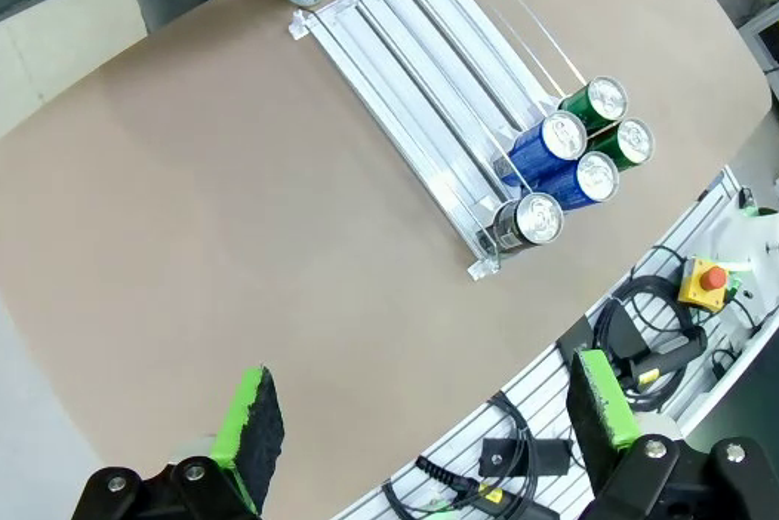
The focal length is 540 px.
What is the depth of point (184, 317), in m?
0.556
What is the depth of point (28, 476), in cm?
120.9
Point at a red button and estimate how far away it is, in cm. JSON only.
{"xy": [714, 277], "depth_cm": 75.7}
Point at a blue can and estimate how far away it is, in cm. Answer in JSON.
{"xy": [553, 142], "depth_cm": 51.3}
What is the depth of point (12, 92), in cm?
135.8
